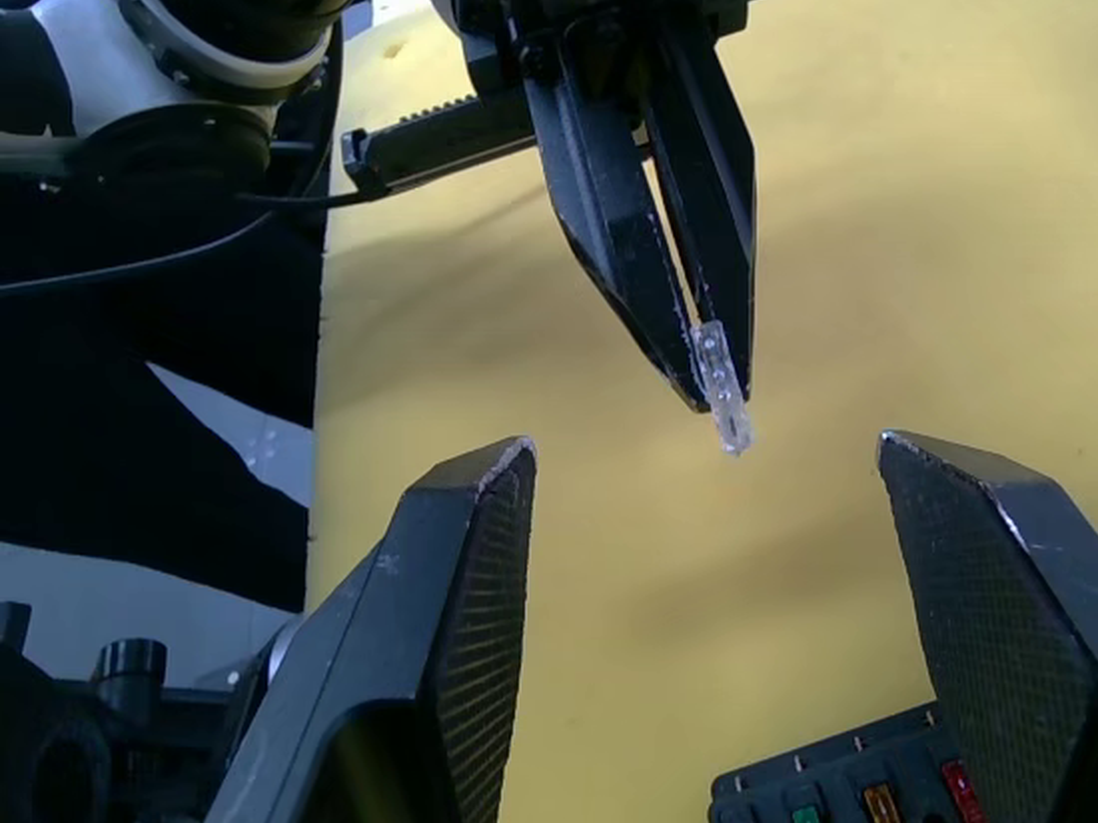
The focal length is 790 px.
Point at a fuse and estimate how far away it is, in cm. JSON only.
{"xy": [727, 406], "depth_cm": 11.3}
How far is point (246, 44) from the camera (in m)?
0.244
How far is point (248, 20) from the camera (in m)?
0.236
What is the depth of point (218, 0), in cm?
22.9
